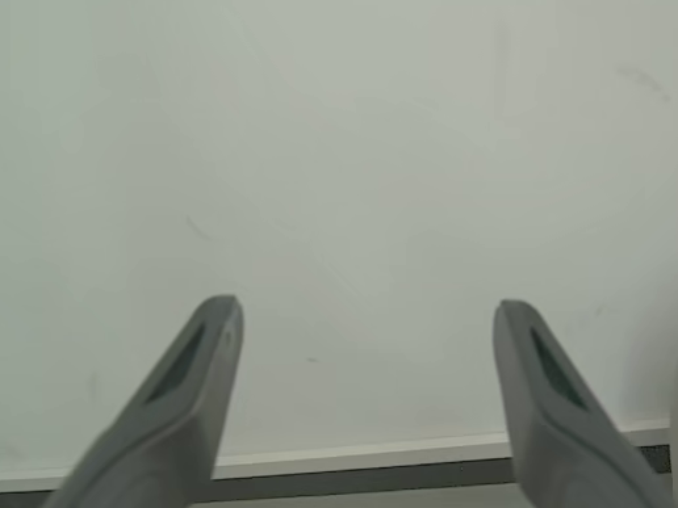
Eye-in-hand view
- Which is farther away in this picture, pixel (187, 208) or pixel (425, 21)?
- Pixel (187, 208) sits farther back.
- How far is pixel (538, 79) from me, looking through this camera? [meters]
- Pixel (538, 79) sits about 0.525 metres away.
- how far away is pixel (46, 62) from the camera in this shot
[meters]
- Around 0.604 metres.
- How far back from the lens is pixel (340, 190)? [meters]
- Estimated at 0.605 metres.
- Hey, which is nearer the camera, pixel (126, 288) or pixel (590, 263)?
- It looks like pixel (590, 263) is nearer.
- how far is it pixel (590, 263) to pixel (126, 288)
[meters]
- Best guess: 0.483 metres.
- I want to know how far pixel (340, 190) is from pixel (538, 79). [meters]
- About 0.202 metres, straight-line.
